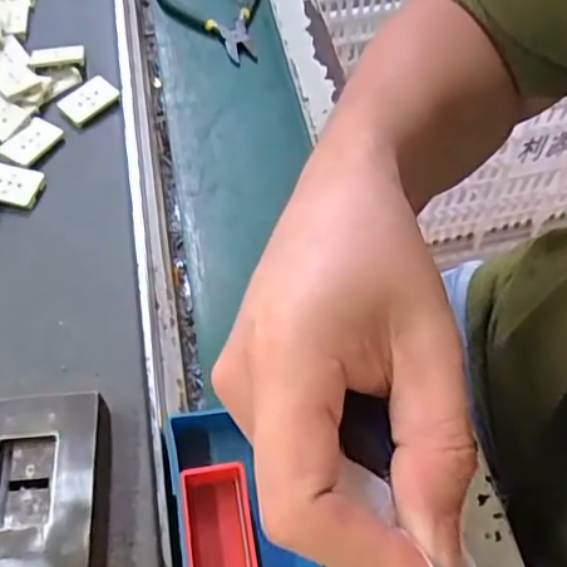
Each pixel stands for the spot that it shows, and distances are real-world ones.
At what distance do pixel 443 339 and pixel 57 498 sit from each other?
0.678 feet

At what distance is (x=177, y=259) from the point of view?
1.540 feet

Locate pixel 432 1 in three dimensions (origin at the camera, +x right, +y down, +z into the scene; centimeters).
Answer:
(7.7, -14.7, 36.6)

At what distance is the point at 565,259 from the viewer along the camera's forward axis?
437 millimetres

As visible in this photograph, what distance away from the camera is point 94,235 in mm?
427

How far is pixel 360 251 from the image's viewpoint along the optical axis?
20.3 cm

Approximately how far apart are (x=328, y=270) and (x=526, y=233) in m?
0.821

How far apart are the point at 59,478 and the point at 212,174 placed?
9.27 inches

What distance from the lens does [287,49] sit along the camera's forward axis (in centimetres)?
54.8

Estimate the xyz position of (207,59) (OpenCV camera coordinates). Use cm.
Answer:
(-6.1, -18.1, 55.7)

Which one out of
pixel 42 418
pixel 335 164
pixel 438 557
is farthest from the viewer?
pixel 42 418

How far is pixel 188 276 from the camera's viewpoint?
462 mm

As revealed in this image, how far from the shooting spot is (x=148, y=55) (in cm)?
57.1

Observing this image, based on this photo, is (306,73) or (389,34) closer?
(389,34)

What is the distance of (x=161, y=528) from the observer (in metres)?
0.346

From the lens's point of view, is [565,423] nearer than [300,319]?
No

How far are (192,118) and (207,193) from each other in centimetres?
7.2

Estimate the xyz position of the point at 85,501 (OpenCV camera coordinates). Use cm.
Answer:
(-8.8, 9.6, 32.1)

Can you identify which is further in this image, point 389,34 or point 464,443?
point 389,34

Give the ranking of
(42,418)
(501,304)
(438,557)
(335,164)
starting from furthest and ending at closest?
(501,304) → (42,418) → (335,164) → (438,557)

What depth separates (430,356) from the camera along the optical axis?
199 millimetres

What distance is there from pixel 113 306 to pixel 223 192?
120mm

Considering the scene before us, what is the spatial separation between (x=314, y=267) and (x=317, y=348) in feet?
0.083
